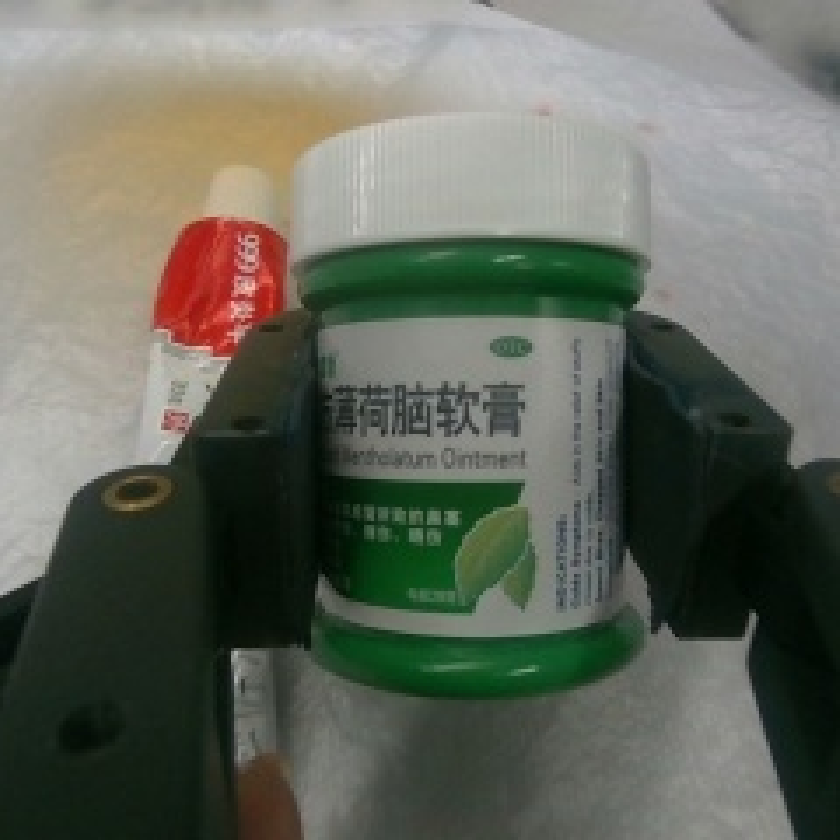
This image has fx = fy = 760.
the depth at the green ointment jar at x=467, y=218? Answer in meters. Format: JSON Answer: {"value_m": 0.080}
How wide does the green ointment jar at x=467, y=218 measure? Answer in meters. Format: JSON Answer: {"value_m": 0.036}
